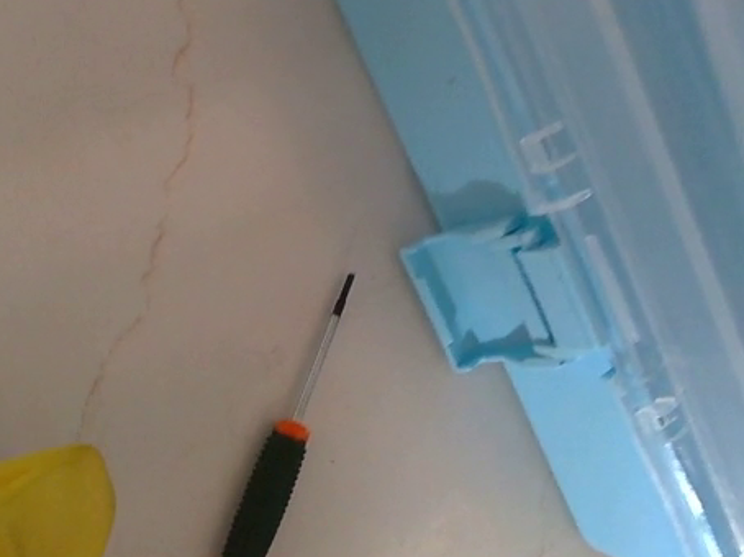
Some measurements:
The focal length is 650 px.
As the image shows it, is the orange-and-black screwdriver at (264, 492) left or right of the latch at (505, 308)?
left
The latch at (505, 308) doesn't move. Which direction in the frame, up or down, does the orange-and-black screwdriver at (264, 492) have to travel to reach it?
up
